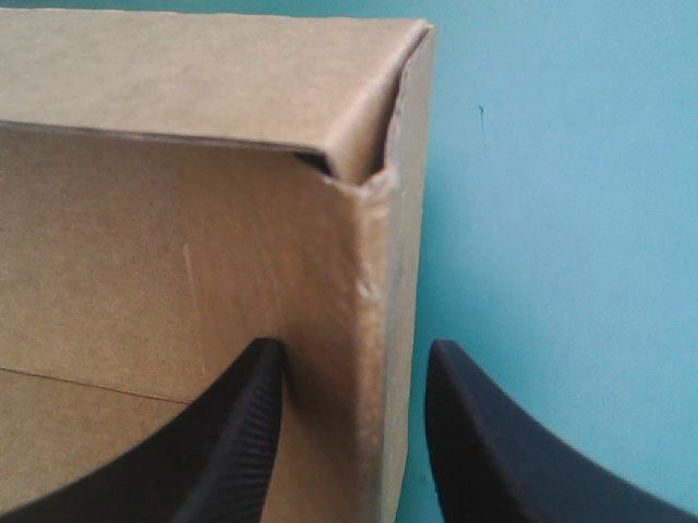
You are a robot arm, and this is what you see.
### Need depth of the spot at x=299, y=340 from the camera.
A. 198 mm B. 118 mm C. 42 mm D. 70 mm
B

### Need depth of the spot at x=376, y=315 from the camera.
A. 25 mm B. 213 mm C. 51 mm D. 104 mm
D

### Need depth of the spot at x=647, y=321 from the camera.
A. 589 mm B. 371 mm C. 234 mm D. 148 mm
C

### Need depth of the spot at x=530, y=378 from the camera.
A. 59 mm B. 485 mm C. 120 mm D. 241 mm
D

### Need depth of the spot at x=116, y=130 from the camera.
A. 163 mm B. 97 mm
B

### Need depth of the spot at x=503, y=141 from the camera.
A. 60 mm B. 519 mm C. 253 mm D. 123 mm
C

